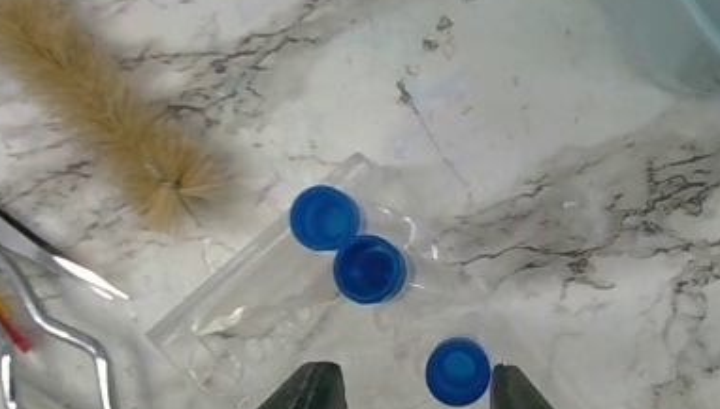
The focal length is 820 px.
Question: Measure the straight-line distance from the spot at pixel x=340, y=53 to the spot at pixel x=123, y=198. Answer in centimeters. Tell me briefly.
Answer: My estimate is 8.0 cm.

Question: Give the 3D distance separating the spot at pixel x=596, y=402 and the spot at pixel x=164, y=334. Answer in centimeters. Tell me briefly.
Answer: Best guess: 13.3 cm.

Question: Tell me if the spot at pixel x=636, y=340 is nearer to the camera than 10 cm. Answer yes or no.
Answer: no

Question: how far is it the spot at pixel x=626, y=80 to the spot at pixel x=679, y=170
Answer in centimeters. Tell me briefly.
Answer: ~3.0 cm

